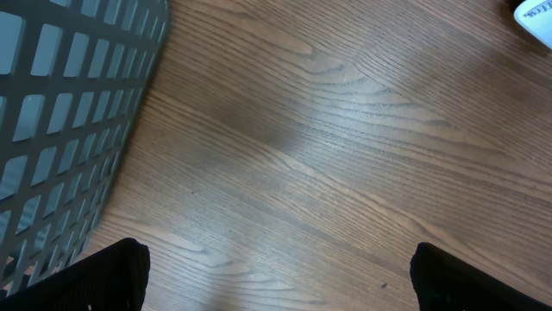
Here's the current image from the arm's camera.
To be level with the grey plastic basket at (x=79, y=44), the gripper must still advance 99 mm.
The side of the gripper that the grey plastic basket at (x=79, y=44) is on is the left.
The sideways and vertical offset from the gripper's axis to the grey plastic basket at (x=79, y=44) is 113 mm to the left and 60 mm up.
